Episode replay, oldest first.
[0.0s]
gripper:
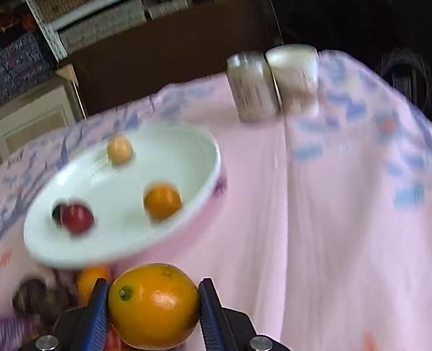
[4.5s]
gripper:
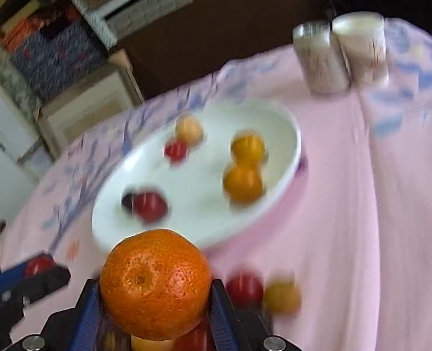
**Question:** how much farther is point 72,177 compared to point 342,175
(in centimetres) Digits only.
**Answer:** 30.0

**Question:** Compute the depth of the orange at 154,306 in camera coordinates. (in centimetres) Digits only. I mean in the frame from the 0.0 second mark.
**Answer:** 10.0

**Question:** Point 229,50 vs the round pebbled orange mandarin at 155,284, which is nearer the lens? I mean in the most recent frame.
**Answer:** round pebbled orange mandarin at 155,284

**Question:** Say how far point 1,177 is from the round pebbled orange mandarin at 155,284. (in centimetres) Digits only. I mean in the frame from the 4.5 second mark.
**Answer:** 153.2

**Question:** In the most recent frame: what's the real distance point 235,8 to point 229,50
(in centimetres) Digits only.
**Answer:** 17.3

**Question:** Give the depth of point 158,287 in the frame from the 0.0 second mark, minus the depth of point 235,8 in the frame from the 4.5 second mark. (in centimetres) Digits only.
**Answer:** -91.1

